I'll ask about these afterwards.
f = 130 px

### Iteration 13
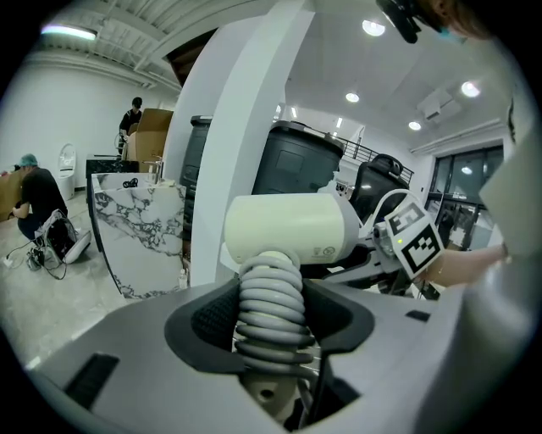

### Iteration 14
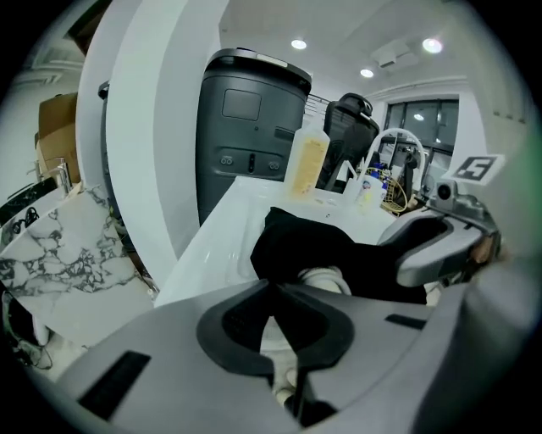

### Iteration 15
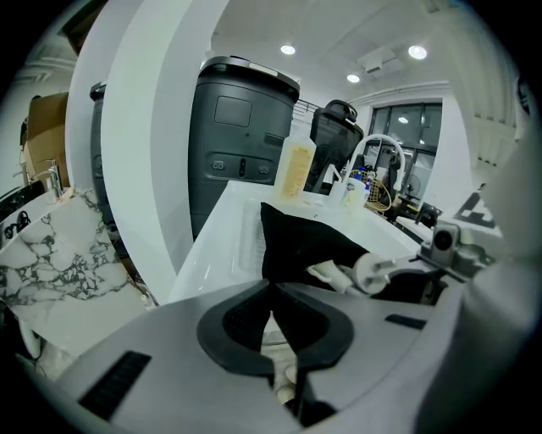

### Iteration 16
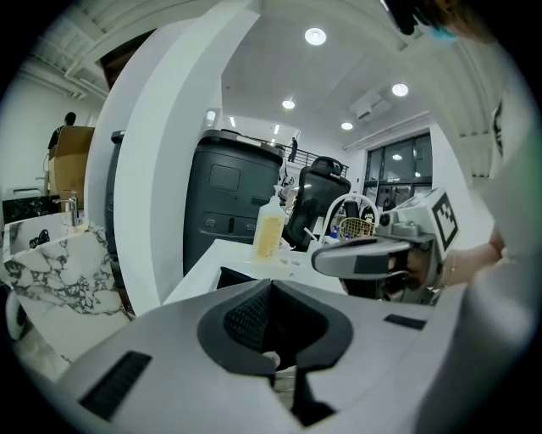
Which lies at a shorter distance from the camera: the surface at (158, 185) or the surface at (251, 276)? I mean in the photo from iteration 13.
The surface at (251, 276)
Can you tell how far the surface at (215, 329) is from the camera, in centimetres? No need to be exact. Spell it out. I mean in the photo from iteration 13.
Seven centimetres
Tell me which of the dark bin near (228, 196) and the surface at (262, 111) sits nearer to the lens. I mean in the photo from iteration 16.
The dark bin near (228, 196)
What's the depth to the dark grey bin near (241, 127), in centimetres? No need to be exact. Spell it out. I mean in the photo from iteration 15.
Fifty-one centimetres
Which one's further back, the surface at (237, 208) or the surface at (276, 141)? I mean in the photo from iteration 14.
The surface at (276, 141)
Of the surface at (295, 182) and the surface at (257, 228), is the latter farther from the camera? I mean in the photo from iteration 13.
No
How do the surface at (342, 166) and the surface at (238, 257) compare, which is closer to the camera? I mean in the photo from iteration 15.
The surface at (238, 257)
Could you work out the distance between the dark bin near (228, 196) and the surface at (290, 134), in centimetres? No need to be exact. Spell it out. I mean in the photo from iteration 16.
Six hundred fifty-four centimetres
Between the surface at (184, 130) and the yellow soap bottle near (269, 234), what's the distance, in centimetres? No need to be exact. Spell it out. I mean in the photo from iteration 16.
Fifty-four centimetres
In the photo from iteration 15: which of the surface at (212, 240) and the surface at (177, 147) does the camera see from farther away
The surface at (177, 147)
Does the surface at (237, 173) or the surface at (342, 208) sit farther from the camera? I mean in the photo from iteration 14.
The surface at (237, 173)
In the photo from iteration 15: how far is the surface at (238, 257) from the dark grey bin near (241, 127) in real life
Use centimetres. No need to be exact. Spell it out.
Fifty-seven centimetres
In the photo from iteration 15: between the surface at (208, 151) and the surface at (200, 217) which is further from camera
The surface at (200, 217)
